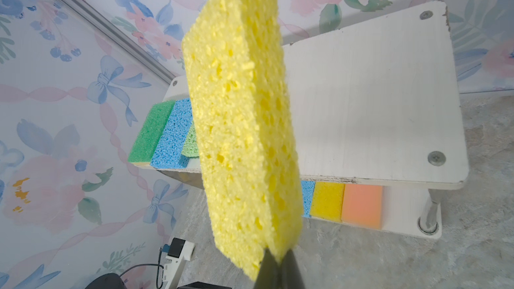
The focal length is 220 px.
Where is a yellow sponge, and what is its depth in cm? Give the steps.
Position in the image: (327, 191)
Edge pixels: (312, 199), (342, 203)
Size in pixels = √((342 - 312)² + (203 - 199)²) = 30 px
True size ≈ 6.5 cm
Distance = focal length · true size / size in pixels = 220 · 6.5 / 30 = 47.7 cm
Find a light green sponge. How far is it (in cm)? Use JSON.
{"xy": [191, 149], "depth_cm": 32.5}
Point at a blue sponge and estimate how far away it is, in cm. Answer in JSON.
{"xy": [168, 158], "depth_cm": 34.9}
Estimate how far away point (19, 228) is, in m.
0.526
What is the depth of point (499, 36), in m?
0.409
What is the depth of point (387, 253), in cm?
45.8
